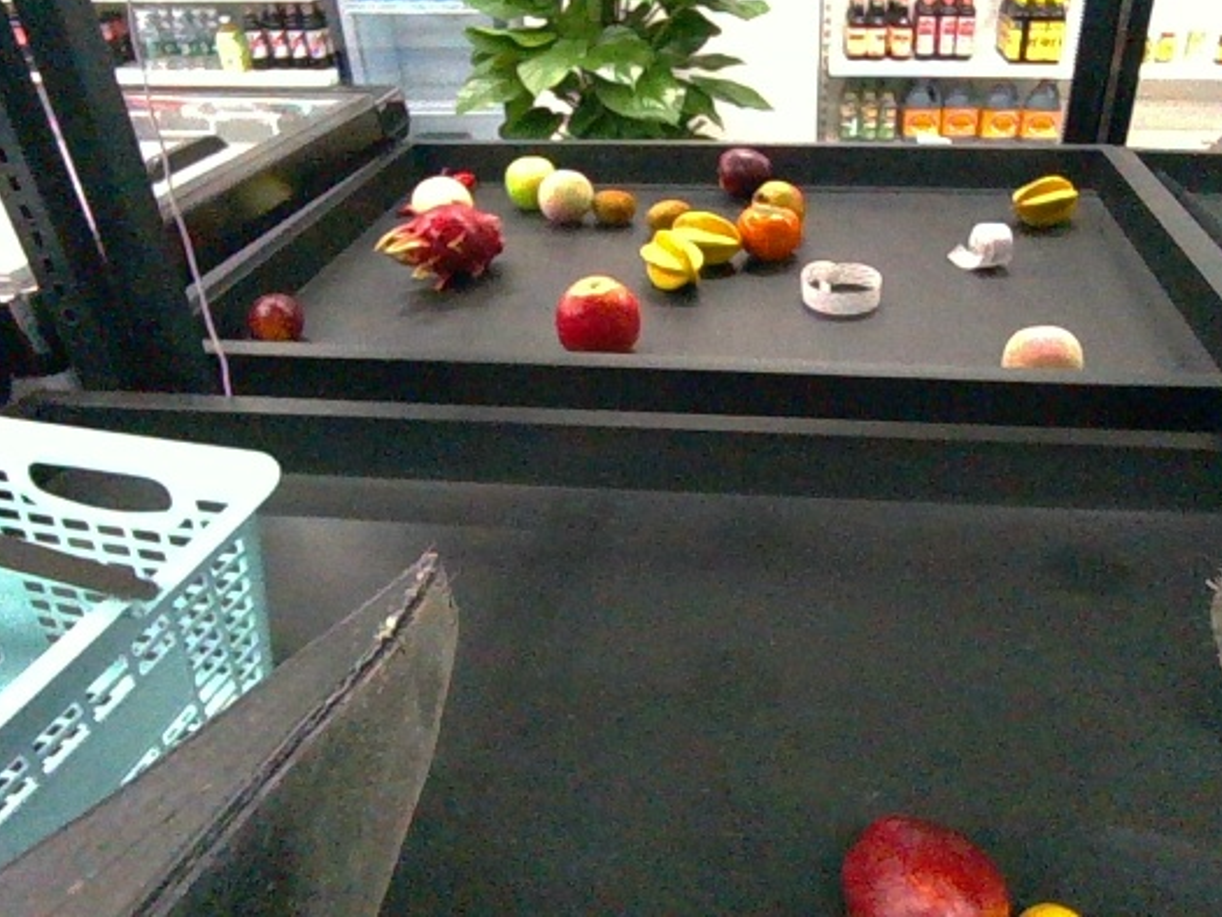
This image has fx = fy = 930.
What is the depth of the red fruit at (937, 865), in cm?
49.6
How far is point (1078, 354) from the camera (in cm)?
95.0
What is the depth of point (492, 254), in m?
1.238
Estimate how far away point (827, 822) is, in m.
0.551
